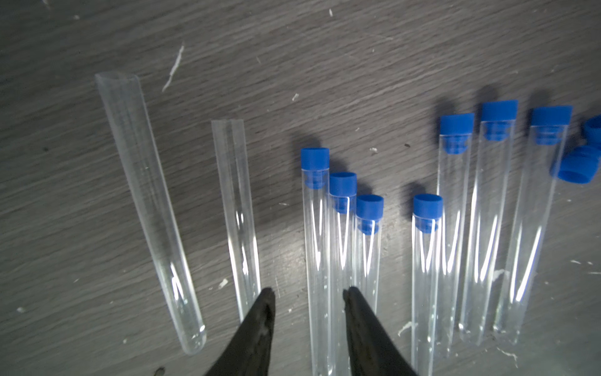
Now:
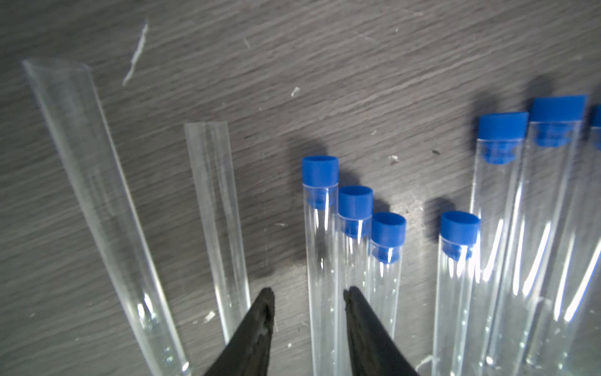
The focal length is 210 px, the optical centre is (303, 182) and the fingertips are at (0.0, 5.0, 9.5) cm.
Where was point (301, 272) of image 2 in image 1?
[300, 245]
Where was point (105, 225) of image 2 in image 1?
[146, 201]
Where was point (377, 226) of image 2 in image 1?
[360, 202]
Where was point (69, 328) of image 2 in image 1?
[106, 292]
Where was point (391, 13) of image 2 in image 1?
[369, 38]
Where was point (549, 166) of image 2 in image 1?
[498, 157]
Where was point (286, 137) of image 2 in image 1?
[288, 132]
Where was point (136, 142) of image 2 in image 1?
[170, 135]
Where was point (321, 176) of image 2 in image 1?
[316, 162]
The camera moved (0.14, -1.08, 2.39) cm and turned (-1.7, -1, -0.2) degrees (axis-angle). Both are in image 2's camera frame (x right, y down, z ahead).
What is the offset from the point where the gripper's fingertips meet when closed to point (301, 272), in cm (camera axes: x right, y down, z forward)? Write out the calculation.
Match in image 1: (300, 245)
Lens distortion: small
With the camera's turn undone = (300, 245) rotated by (1.7, 1, 0.2) degrees = (303, 238)
Disparity in y = 238 - 272 = -34 px
Pixels from centre = 238 - 182 = 56 px
Depth = (focal length * move down - pixels from centre * move ahead) / disparity = (210 * (-1.08) - 56 * 2.39) / (-34) = (-226.8 - 133.84) / (-34) = -360.64 / (-34) = 10.6 cm
Right of the camera ≈ -0.1 cm
Down from the camera ≈ 4.2 cm
From the fingertips = (right, down, depth) - fingertips = (-0.1, 4.2, 10.6) - (0.0, 5.0, 9.5) = (-0.1, -0.8, 1.1) cm
Between the fingers? maybe
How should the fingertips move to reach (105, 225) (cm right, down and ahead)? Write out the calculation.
Match in image 1: (146, 201)
Lens distortion: small
With the camera's turn undone = (146, 201) rotated by (1.7, 1, 0.2) degrees = (152, 194)
Disparity in x = 152 - 105 = 47 px
Pixels from centre = 152 - 303 = -151 px
Depth = (focal length * move right - pixels from centre * move ahead) / disparity = (210 * 0.14 - (-151) * 2.39) / 47 = (29.4 - (-360.89)) / 47 = 390.29 / 47 = 8.3 cm
Right of the camera = (x - centre x) * depth / focal length = (105 - 303) * 8.3 / 210 = -7.8 cm
Down from the camera = (y - centre y) * depth / focal length = (225 - 182) * 8.3 / 210 = 1.7 cm
From the fingertips = (right, down, depth) - fingertips = (-7.8, 1.7, 8.3) - (0.0, 5.0, 9.5) = (-7.8, -3.3, -1.2) cm
Between the fingers? no
